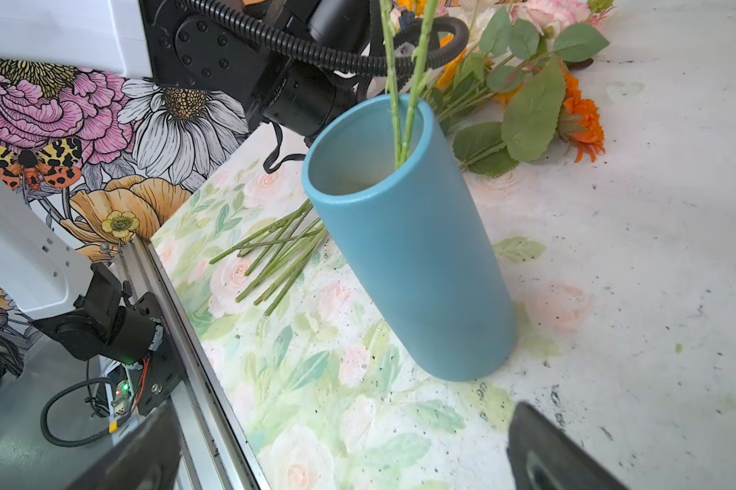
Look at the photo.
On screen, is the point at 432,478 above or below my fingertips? Below.
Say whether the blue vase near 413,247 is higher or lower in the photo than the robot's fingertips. Higher.
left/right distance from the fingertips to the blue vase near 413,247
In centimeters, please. Right: 3.5 cm.
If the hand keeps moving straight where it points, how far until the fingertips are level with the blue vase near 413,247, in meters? 0.079 m.
